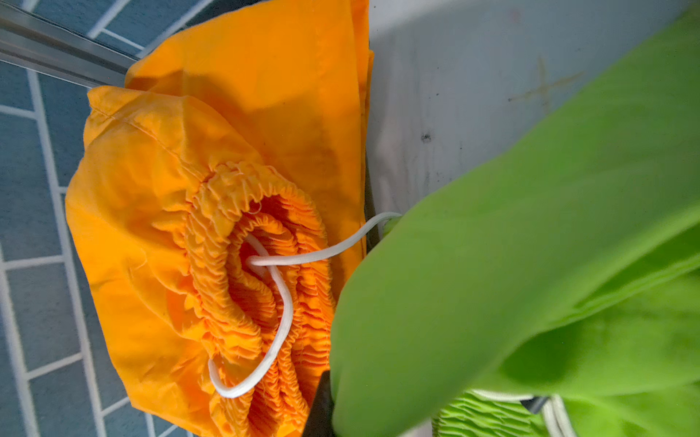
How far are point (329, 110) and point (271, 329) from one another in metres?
0.118

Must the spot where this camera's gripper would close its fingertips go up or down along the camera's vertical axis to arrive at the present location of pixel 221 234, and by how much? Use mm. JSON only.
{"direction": "up", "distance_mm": 51}

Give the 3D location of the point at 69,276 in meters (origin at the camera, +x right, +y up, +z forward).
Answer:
(-0.275, -0.037, 0.247)

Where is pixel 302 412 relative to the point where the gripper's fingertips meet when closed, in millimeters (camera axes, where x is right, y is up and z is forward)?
(-24, -53, 59)

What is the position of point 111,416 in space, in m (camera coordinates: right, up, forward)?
(-0.252, -0.184, 0.267)

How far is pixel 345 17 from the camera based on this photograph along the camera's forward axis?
11.4 cm

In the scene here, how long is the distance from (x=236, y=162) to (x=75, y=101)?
0.263 m

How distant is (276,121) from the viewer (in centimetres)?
13.9

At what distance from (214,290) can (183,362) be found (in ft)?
0.472

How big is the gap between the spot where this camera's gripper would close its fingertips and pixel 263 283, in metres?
0.064

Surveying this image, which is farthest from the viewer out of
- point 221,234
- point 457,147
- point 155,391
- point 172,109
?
point 155,391

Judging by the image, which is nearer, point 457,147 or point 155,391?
point 457,147

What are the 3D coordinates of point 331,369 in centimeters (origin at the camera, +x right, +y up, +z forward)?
(-0.4, -4.3, 8.3)

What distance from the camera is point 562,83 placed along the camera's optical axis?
12.5 centimetres

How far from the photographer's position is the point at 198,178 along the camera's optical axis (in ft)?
0.386

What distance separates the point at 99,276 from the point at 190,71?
204 mm

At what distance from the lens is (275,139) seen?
14.0 cm

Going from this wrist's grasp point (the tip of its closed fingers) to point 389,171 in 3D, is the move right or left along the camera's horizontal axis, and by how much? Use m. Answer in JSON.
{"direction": "right", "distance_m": 0.034}

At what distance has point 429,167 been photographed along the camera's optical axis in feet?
0.514

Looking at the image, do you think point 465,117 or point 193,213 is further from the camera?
point 465,117

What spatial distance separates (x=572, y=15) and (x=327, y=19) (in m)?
0.120

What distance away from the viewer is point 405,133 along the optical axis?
161 millimetres

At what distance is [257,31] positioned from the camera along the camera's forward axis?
131 mm

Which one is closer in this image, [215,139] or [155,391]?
[215,139]

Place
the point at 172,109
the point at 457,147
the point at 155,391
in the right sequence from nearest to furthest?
the point at 172,109 < the point at 457,147 < the point at 155,391

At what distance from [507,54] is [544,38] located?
0.016 meters

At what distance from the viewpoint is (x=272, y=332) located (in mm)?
141
